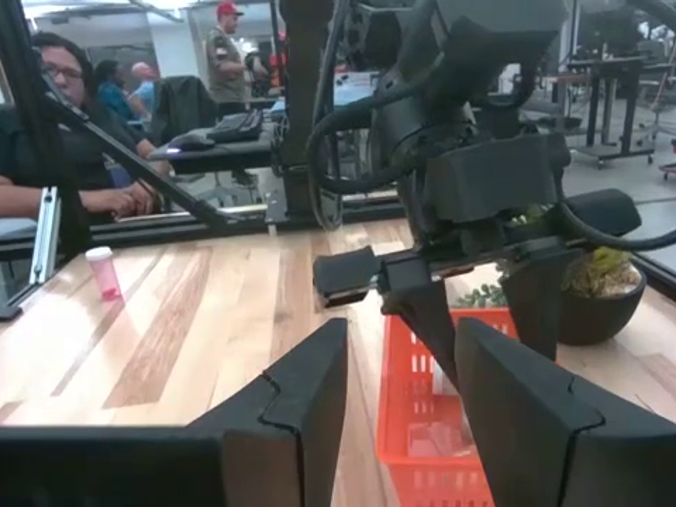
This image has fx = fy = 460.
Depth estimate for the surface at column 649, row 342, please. 38.6 cm.
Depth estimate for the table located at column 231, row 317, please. 49.9 cm.
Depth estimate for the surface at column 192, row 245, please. 72.5 cm.
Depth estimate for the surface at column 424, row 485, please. 23.6 cm.
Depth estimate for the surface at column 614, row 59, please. 331.6 cm.
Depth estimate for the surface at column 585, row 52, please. 334.5 cm.
